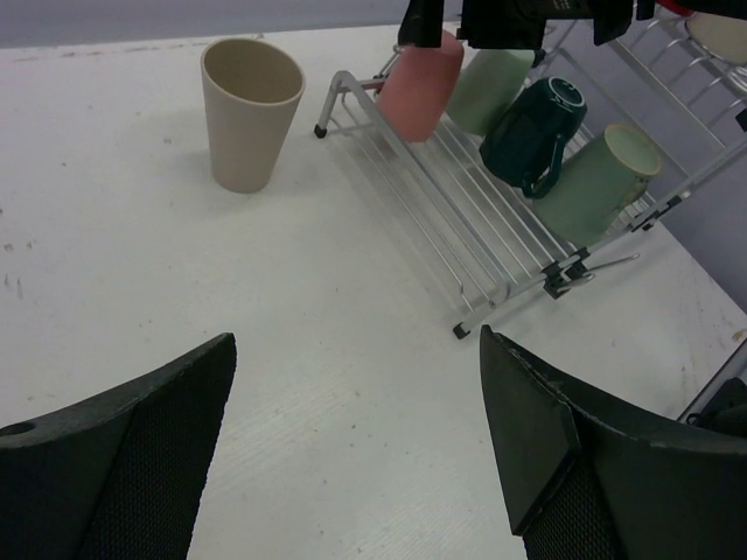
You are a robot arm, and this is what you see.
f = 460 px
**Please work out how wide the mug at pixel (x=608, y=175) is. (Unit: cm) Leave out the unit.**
8.0

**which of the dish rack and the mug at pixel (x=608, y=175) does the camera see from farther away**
dish rack

